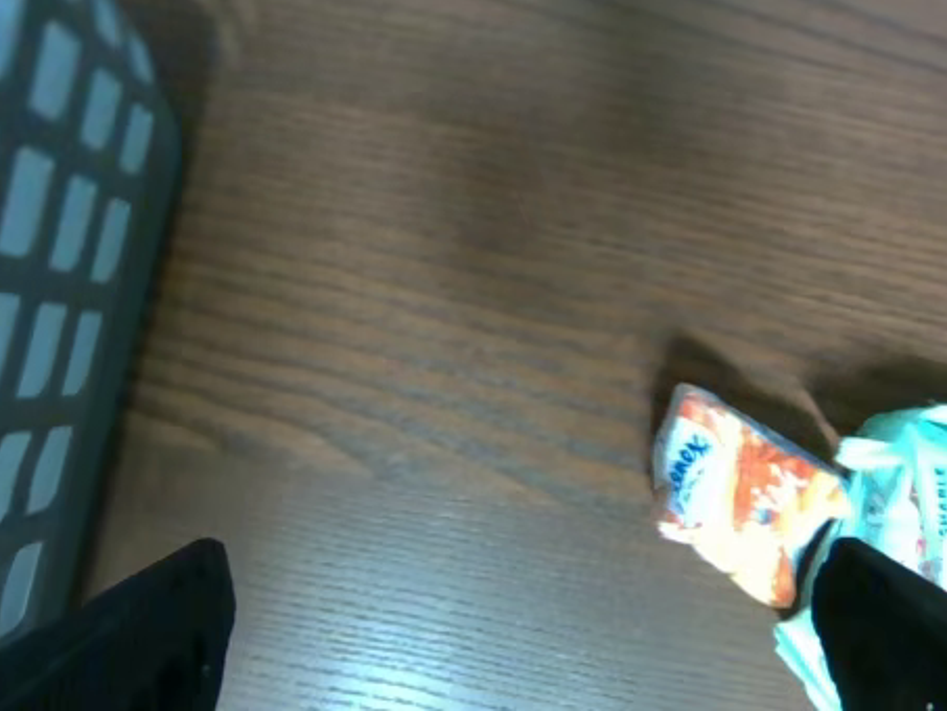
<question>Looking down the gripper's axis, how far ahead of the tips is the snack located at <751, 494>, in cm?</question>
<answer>around 10.4 centimetres</answer>
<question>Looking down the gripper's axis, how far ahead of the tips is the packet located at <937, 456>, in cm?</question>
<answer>around 11.1 centimetres</answer>
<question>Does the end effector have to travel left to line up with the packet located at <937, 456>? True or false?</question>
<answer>false</answer>
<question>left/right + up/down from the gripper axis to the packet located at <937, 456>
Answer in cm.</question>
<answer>right 13.7 centimetres, down 6.1 centimetres</answer>
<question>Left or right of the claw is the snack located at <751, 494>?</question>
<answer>right</answer>
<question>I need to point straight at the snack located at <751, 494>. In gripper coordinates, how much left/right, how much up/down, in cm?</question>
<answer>right 7.5 centimetres, down 7.1 centimetres</answer>
